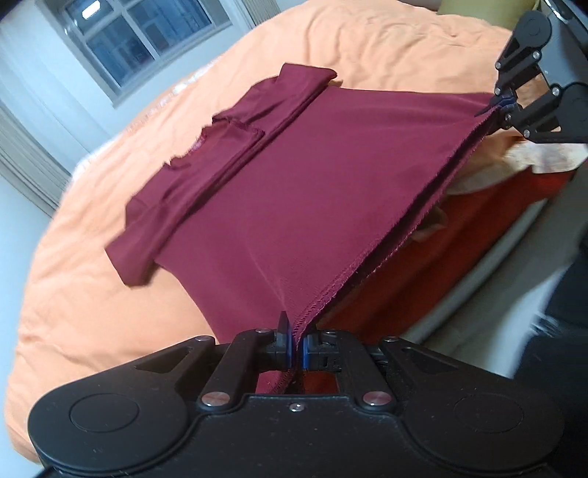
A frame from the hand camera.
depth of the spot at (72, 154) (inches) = 80.6
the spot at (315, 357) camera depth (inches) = 4.0
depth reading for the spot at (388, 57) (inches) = 16.8
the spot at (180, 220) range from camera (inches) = 15.1
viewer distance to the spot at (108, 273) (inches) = 17.3
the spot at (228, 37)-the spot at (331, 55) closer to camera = spot at (331, 55)
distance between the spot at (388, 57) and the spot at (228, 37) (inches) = 103.5
